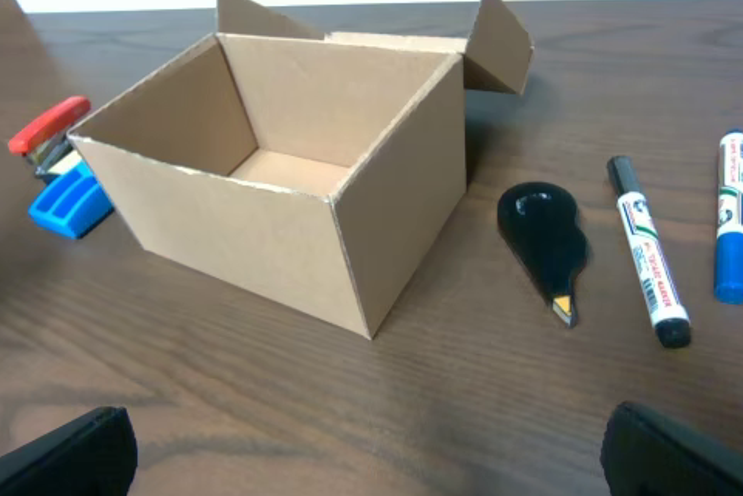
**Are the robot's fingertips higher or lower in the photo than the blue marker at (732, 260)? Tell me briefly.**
The robot's fingertips are lower in the photo.

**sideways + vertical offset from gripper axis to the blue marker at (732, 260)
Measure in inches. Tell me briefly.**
Shift 7.4 inches to the right and 1.4 inches down.

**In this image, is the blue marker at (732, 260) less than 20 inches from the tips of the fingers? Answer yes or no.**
yes

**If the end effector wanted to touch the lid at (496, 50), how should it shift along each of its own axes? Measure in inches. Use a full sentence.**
You'd move 3.1 inches to the right, 2.4 inches up and 10.0 inches forward.

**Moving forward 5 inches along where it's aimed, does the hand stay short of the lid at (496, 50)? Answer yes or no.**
yes

